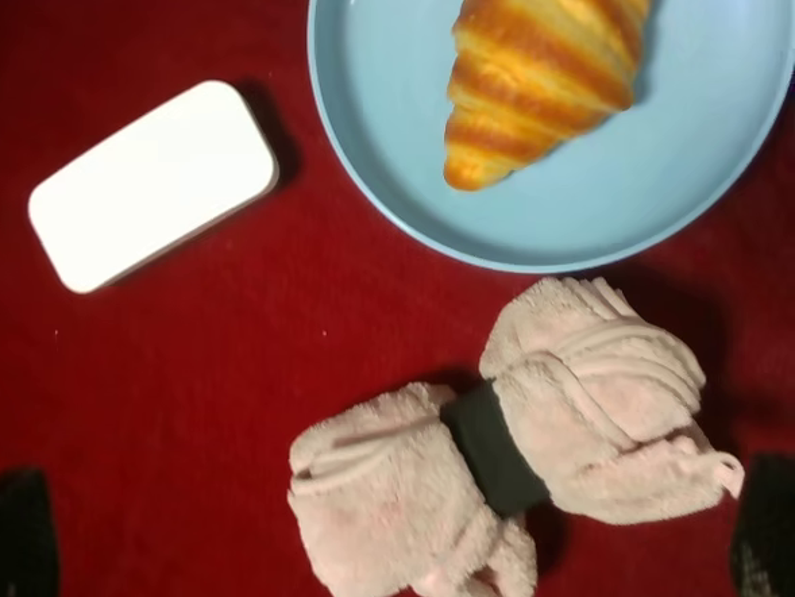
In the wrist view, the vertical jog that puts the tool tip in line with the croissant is 42 millimetres up.
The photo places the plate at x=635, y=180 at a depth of 385 millimetres.
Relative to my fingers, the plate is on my right.
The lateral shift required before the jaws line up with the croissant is 70 millimetres right.
